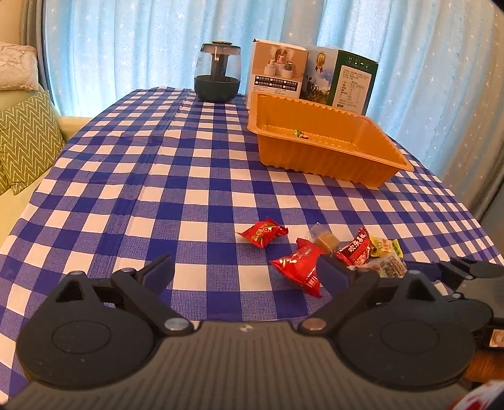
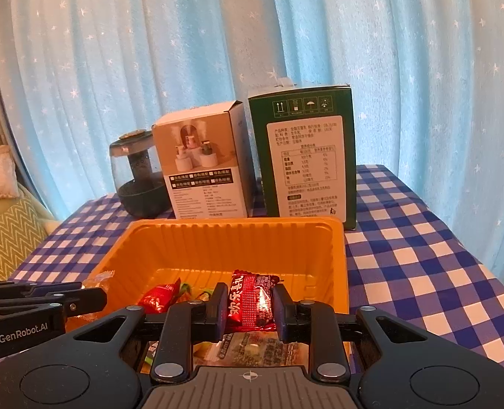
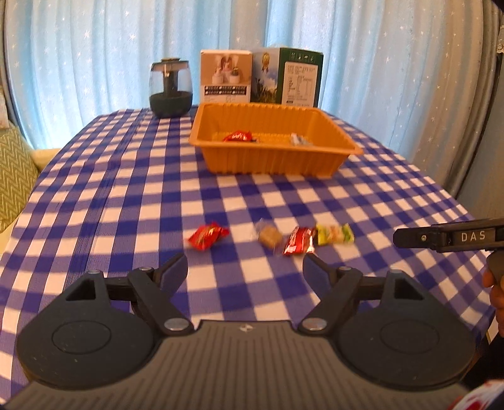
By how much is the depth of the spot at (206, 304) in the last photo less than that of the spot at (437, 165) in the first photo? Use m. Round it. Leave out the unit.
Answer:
0.68
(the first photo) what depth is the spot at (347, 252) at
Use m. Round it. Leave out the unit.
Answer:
0.22
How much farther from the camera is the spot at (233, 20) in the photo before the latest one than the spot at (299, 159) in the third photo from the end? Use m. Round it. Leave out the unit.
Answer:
0.16
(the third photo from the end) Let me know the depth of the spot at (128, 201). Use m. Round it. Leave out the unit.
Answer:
0.25
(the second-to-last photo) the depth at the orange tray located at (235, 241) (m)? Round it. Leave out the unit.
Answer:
0.32
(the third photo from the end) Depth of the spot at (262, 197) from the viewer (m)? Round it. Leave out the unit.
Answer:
0.29
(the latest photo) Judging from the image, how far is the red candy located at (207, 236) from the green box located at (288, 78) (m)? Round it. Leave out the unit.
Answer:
0.44
